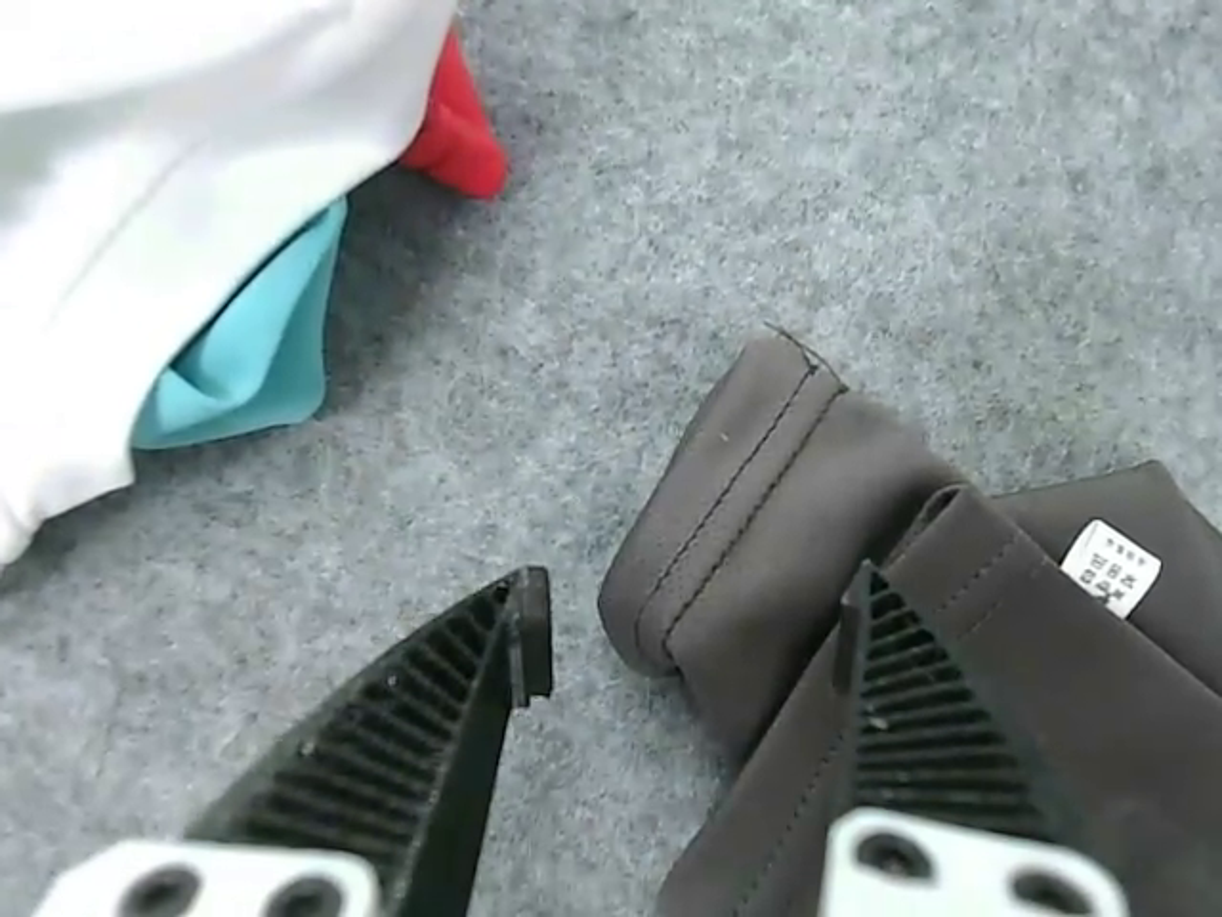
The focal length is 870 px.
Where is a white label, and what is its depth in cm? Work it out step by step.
Location: (1104, 562)
Endpoints: (1077, 539), (1146, 594)
Span in pixels = sqrt((1146 - 1077)^2 + (594 - 539)^2) = 88 px
Actual span: about 1.4 cm
Depth = focal length * actual span / span in pixels = 870 * 1.4 / 88 = 13.8 cm
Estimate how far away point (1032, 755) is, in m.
0.088
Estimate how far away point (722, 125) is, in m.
0.170
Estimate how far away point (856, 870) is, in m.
0.073
